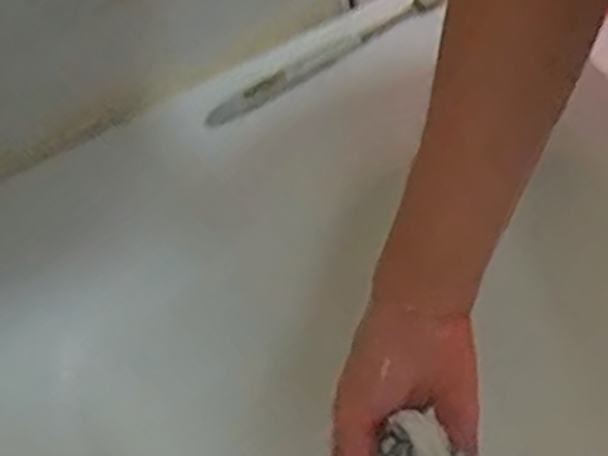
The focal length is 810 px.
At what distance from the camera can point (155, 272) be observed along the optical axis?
478 millimetres

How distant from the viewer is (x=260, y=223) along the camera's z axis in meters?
0.498

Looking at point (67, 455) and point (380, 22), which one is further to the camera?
point (380, 22)

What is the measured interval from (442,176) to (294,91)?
0.153 m

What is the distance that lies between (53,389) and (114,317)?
4.9cm

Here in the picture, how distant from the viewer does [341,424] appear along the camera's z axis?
39.0cm

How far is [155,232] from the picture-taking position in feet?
1.581

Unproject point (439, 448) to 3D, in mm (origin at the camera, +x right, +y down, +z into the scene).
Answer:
(67, 109, 388)

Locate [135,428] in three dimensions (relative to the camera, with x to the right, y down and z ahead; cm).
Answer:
(-9.4, 11.5, 47.3)

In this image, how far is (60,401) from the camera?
17.95 inches

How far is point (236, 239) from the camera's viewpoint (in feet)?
1.620

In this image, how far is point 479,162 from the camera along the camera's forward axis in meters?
0.404

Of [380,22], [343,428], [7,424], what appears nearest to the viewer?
[343,428]

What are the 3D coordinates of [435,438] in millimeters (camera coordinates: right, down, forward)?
(65, 105, 389)

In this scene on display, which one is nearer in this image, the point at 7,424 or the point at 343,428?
the point at 343,428

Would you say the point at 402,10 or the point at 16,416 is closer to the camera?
the point at 16,416

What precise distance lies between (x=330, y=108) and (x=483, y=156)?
0.459ft

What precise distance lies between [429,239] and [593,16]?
135 millimetres

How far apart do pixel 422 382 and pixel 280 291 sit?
133mm

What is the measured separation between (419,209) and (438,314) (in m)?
0.055

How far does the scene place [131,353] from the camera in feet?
1.553

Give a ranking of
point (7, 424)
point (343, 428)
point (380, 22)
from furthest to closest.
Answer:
point (380, 22), point (7, 424), point (343, 428)

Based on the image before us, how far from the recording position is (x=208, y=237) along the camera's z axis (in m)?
0.489
